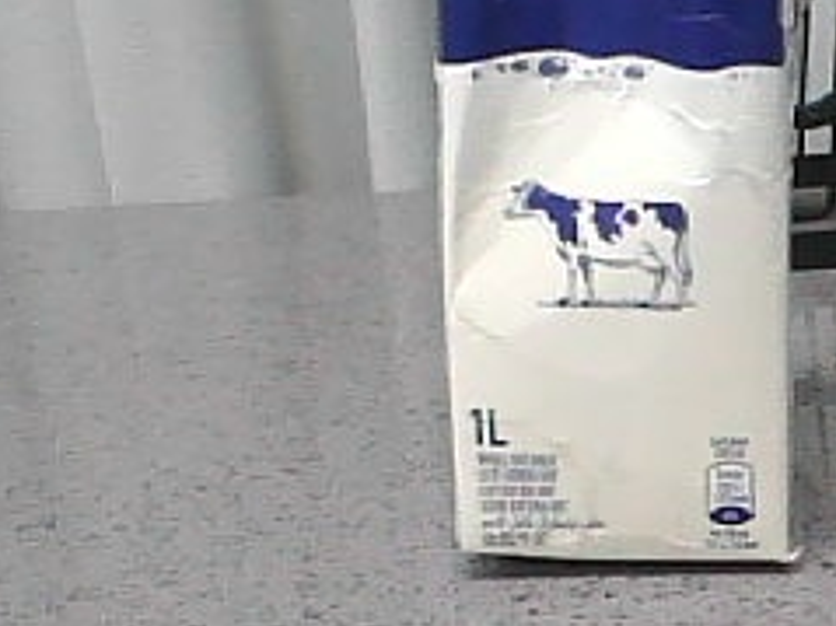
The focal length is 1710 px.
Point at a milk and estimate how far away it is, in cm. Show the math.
Pixel: (617, 113)
Edges: (442, 108), (788, 108)
Size in pixels = 788 - 442 = 346 px
Actual size ≈ 7.0 cm
Distance from the camera = focal length · actual size / size in pixels = 1710 · 7.0 / 346 = 34.6 cm
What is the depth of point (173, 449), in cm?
48.0
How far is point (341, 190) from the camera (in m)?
0.790
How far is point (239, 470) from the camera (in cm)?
46.2
